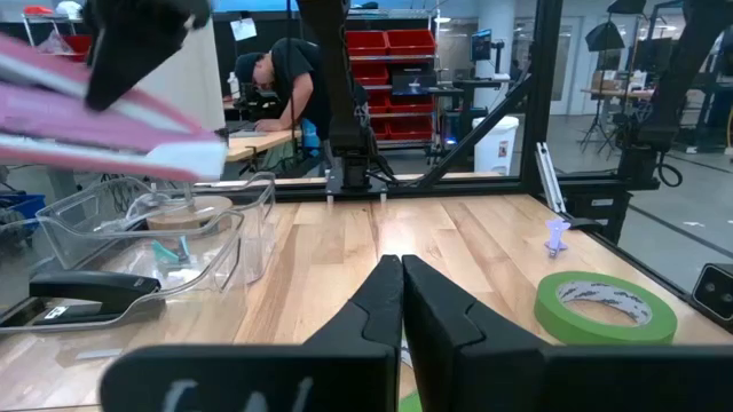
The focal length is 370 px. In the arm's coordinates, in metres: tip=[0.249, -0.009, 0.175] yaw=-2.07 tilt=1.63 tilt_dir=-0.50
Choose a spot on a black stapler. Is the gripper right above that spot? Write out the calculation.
Black stapler: pixel (93, 291)
Spot straight below the gripper: below the image
Error right in the image ≈ -0.312 m
Error up in the image ≈ 0.252 m
Image right, in the arm's axes = (cos(yaw), sin(yaw)) = (cos(-2.07), sin(-2.07)) = (-0.479, -0.878)
Image up, in the arm's axes = (-sin(yaw), cos(yaw)) = (0.878, -0.479)
Move = error right * image right + error up * image up = -0.312 * (-0.479, -0.878) + 0.252 * (0.878, -0.479) = (0.371, 0.153) m
Goal = tip + move = (0.249, -0.009) + (0.371, 0.153) = (0.620, 0.144) m
Length of the move = sqrt(0.371^2 + 0.153^2) = 0.401 m
Lined up (within 0.02 m)? 0.401 >= 0.02, so no
